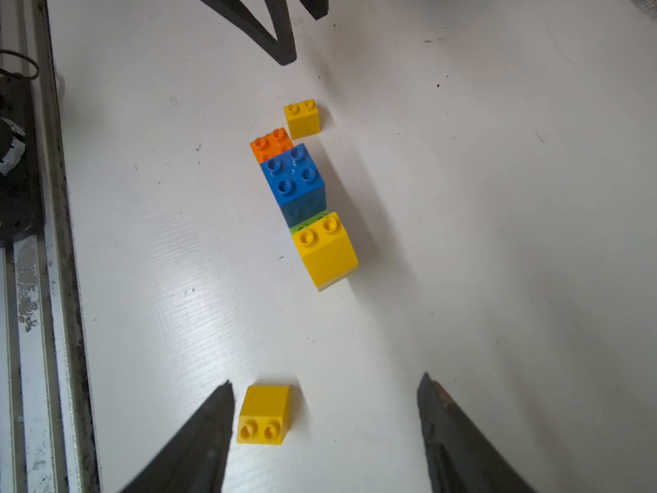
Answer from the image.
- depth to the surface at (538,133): 11.8 inches
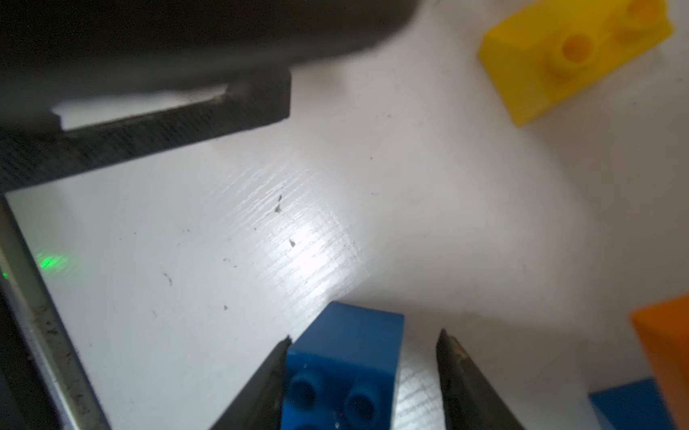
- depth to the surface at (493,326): 4.0 inches
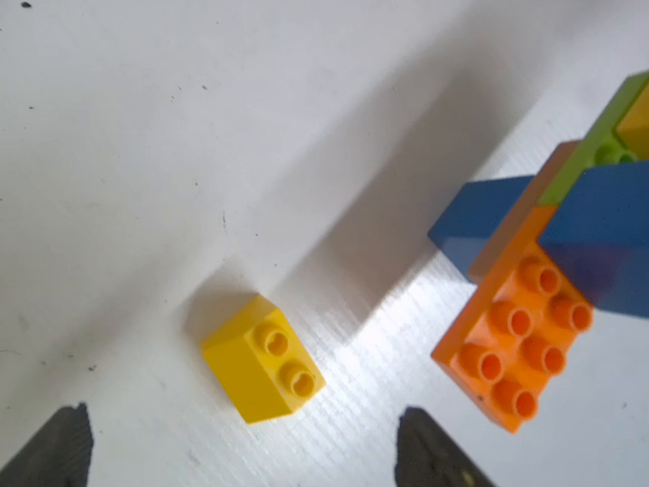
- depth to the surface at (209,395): 6.9 inches
